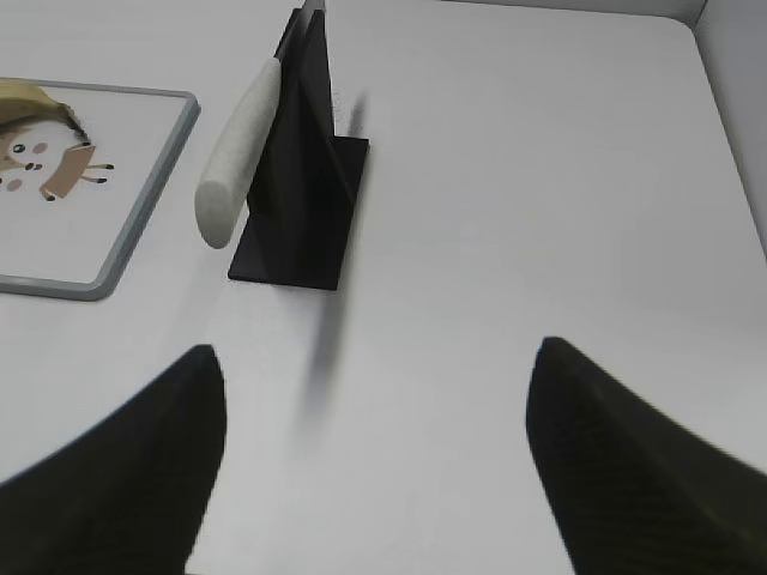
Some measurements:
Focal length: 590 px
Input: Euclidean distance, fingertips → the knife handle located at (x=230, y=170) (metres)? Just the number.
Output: 0.180
